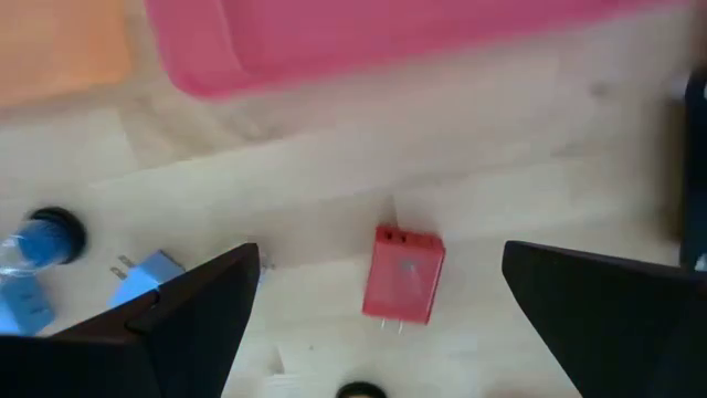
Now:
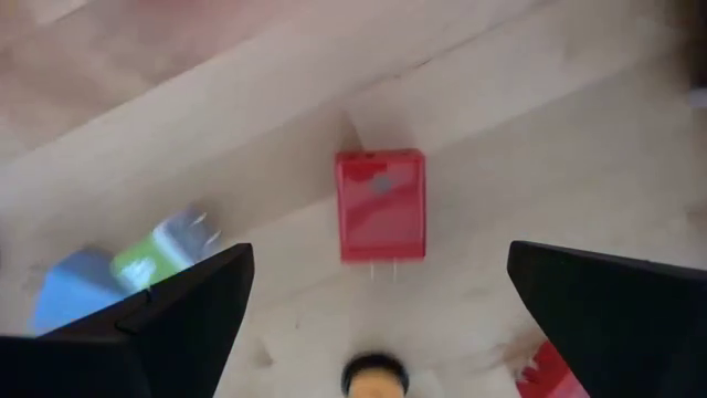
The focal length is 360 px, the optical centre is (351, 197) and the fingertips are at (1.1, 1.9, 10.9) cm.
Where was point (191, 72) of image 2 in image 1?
[279, 142]
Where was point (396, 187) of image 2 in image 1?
[417, 268]
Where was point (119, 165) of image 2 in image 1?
[207, 195]
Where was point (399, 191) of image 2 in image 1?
[420, 272]
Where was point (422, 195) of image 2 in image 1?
[436, 279]
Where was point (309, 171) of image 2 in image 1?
[352, 234]
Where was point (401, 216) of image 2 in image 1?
[415, 290]
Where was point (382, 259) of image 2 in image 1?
[393, 319]
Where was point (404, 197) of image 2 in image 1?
[422, 277]
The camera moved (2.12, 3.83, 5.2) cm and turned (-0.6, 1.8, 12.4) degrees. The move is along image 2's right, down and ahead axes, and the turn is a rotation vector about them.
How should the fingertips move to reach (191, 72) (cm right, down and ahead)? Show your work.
Same point in image 1: (279, 142)
Lens distortion: small
Corrected for the turn = (279, 142) rotated by (0.6, -1.8, -12.4) degrees = (256, 156)
Parallax in y = 156 - 72 = 84 px
Pixels from centre = 156 - 197 = -41 px
Depth = (focal length * move down - pixels from centre * move ahead) / parallax = (360 * 3.83 - (-41) * 5.2) / 84 = (1378.8 - (-213.2)) / 84 = 1592 / 84 = 19.0 cm
Right of the camera = (x - centre x) * depth / focal length = (191 - 351) * 19.0 / 360 = -8.4 cm
Down from the camera = (y - centre y) * depth / focal length = (72 - 197) * 19.0 / 360 = -6.6 cm
Offset = (right, down, depth) - fingertips = (-8.4, -6.6, 19.0) - (1.1, 1.9, 10.9) = (-9.5, -8.5, 8.1) cm
If I closed now, would that point be between the fingertips? no
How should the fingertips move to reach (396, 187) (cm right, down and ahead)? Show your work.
Same point in image 1: (417, 268)
Lens distortion: small
Corrected for the turn = (417, 268) rotated by (0.6, -1.8, -12.4) degrees = (419, 249)
Parallax in y = 249 - 187 = 62 px
Pixels from centre = 249 - 197 = 52 px
Depth = (focal length * move down - pixels from centre * move ahead) / parallax = (360 * 3.83 - 52 * 5.2) / 62 = (1378.8 - 270.4) / 62 = 1108.4 / 62 = 17.9 cm
Right of the camera = (x - centre x) * depth / focal length = (396 - 351) * 17.9 / 360 = 2.2 cm
Down from the camera = (y - centre y) * depth / focal length = (187 - 197) * 17.9 / 360 = -0.5 cm
Offset = (right, down, depth) - fingertips = (2.2, -0.5, 17.9) - (1.1, 1.9, 10.9) = (1.1, -2.4, 7.0) cm
If I closed now, would that point be between the fingertips? no
